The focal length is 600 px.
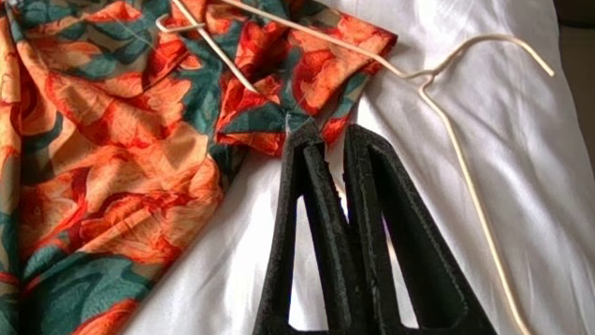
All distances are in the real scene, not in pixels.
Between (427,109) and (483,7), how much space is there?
13.9cm

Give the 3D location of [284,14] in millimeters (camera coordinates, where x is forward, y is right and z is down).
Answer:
(487, -10, -123)

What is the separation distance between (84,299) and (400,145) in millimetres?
228

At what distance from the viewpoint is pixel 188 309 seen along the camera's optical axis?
13.79 inches

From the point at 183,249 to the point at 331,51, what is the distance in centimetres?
19.5

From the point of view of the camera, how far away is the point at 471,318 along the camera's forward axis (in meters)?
0.085

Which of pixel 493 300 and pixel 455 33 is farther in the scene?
pixel 455 33

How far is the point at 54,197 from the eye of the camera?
0.387 metres

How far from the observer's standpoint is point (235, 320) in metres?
0.350

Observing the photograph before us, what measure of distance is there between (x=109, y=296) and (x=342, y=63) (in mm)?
237

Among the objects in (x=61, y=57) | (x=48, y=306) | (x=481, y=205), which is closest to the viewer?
(x=48, y=306)

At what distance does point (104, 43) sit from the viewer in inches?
19.15

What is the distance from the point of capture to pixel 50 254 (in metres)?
0.354

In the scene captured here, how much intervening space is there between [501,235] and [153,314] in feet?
0.730

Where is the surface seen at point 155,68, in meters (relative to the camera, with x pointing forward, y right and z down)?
(0.472, -0.111, -0.077)

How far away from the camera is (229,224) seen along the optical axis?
387 mm

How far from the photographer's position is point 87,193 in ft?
1.283

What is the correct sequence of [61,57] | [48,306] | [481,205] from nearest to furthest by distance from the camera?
[48,306], [481,205], [61,57]

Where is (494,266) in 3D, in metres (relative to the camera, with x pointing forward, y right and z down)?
(0.375, 0.122, 0.061)

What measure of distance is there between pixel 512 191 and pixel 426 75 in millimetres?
116

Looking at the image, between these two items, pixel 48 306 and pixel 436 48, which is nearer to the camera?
pixel 48 306

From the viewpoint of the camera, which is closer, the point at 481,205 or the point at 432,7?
the point at 481,205

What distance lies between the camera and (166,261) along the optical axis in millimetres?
362
